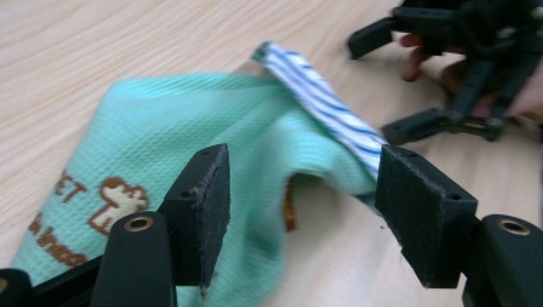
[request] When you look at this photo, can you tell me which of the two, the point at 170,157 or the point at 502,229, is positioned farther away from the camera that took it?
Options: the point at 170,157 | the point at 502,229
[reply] the point at 170,157
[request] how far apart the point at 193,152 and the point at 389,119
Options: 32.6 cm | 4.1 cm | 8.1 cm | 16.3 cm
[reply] 16.3 cm
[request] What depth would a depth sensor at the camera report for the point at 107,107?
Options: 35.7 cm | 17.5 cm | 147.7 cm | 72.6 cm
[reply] 17.5 cm
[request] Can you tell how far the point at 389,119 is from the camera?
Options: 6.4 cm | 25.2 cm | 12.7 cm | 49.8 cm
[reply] 25.2 cm
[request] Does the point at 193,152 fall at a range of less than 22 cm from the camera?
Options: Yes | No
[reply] Yes
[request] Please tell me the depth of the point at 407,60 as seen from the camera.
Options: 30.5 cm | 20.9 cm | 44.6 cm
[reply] 30.5 cm
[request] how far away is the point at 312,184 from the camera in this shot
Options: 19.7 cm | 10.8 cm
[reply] 19.7 cm
